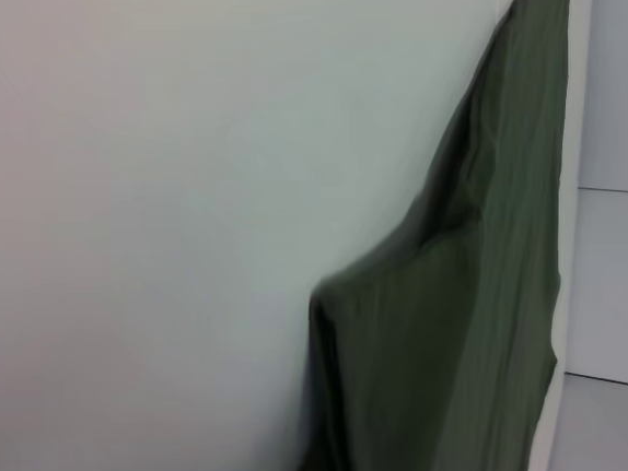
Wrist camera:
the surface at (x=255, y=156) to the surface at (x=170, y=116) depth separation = 1 inch.
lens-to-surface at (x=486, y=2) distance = 12 inches.
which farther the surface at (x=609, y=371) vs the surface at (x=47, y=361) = The surface at (x=609, y=371).
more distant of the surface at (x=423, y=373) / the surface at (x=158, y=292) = The surface at (x=423, y=373).
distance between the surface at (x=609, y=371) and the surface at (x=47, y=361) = 47 inches.
